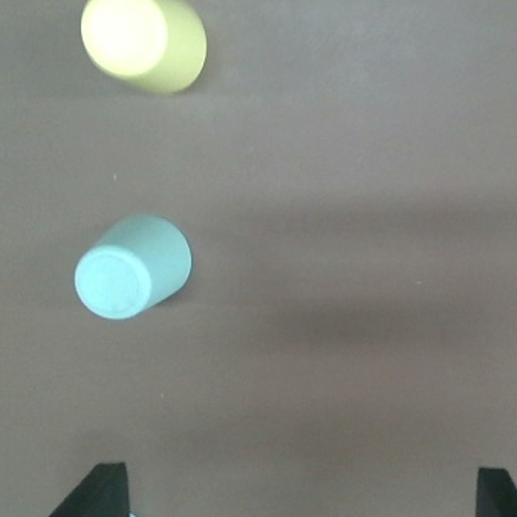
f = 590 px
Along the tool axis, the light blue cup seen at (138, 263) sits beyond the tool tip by 25.6 cm.
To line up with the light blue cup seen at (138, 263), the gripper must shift left.
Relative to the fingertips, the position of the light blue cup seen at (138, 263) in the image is higher.
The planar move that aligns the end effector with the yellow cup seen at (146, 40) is 11.7 cm to the left and 17.8 cm up.
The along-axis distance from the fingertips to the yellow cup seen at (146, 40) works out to 23.8 cm.
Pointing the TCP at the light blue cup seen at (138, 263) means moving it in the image up.
